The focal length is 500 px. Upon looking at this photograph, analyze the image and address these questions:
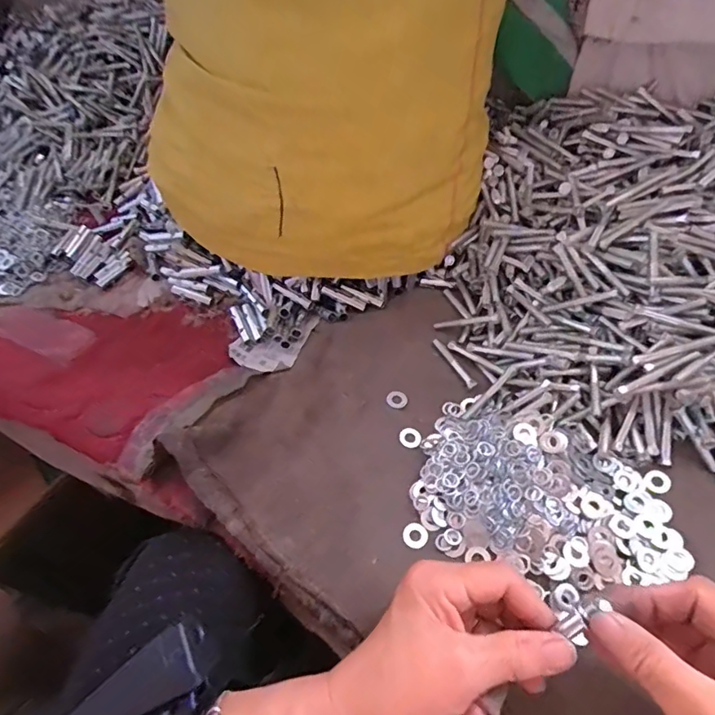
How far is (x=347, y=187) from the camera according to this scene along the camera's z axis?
415mm

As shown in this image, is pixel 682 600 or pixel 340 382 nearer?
pixel 682 600

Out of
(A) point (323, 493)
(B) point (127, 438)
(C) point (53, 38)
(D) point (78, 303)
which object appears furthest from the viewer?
(C) point (53, 38)

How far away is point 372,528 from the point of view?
1.134 feet

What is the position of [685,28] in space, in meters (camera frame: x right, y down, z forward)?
(0.282, -0.282, 0.432)

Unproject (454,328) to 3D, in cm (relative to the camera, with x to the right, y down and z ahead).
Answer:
(8.8, -2.5, 44.5)

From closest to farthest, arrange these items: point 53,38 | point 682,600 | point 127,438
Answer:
point 682,600 → point 127,438 → point 53,38

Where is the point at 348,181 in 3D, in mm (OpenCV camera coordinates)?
(-7, -143, 413)

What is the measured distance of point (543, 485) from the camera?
1.103ft

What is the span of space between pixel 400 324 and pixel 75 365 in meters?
0.30

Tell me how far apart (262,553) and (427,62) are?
386 mm

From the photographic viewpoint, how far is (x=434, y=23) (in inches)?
15.03

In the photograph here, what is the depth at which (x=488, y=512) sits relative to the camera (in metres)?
0.33

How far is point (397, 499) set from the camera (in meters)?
0.35

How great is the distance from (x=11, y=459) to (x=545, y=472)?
0.56 m

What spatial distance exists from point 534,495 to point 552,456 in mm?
36

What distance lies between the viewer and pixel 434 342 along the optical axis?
1.417 feet

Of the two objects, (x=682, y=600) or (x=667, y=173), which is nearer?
(x=682, y=600)

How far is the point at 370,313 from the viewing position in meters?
0.47

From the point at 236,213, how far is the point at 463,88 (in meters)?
0.22

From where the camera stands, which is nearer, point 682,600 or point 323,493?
point 682,600

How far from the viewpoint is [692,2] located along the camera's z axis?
0.42 meters

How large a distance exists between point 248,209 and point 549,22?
1.089ft
